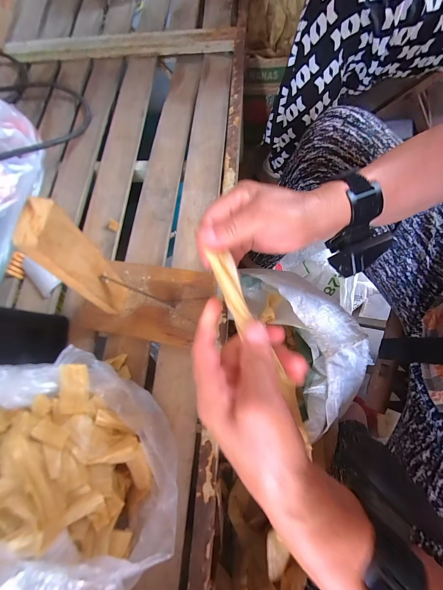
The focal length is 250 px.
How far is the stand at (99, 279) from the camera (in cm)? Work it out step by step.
Edge pixels: (14, 235), (198, 322)
True span ≈ 21.1 cm
Apparent span = √((198 - 14)² + (322 - 235)²) = 204 px
Depth = focal length × true span / apparent span = 250 × 21.1 / 204 = 25.9 cm
